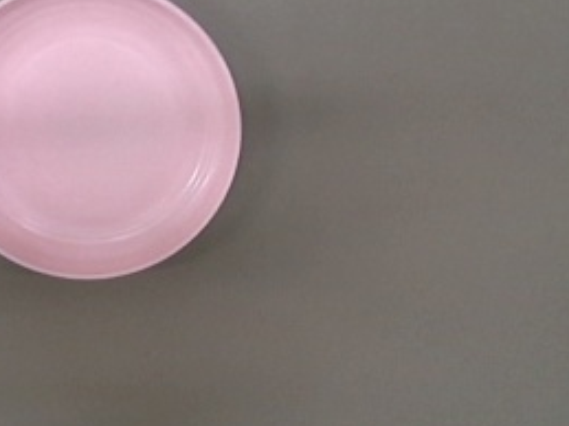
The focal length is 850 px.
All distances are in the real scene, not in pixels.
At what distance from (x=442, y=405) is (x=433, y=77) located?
0.249 m

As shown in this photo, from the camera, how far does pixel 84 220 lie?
0.569m

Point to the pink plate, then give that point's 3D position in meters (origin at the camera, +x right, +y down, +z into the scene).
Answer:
(84, 124), at (-0.132, -0.059, 0.550)

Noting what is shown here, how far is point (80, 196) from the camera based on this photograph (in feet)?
1.851

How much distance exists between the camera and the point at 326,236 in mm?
609

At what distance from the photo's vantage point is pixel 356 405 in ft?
2.157

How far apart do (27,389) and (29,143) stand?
18.5cm

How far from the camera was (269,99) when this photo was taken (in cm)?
57.0

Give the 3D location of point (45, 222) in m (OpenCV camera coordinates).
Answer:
(-0.162, 0.007, 0.562)

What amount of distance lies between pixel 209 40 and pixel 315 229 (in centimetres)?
15.9

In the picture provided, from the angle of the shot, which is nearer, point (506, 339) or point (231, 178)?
point (231, 178)

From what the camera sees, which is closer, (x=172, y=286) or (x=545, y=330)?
(x=172, y=286)

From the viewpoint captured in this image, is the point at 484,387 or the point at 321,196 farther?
the point at 484,387

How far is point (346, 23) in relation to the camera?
0.562 meters

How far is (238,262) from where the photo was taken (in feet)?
1.981

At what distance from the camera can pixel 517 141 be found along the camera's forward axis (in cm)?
61.1

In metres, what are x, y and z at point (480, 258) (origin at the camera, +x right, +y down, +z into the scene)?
(0.136, 0.031, 0.635)

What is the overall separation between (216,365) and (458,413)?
0.188 metres
